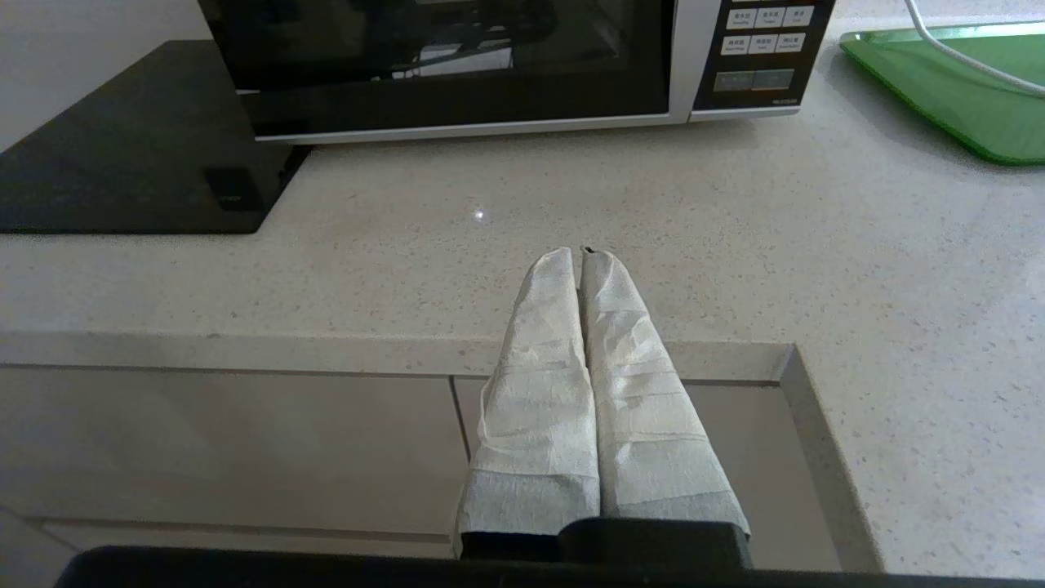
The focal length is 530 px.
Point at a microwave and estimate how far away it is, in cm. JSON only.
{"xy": [357, 70], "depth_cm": 42.5}
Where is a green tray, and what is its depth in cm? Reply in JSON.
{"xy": [992, 115], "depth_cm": 46.2}
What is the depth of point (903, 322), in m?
0.320
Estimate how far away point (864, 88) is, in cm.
51.1
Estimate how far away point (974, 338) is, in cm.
30.8
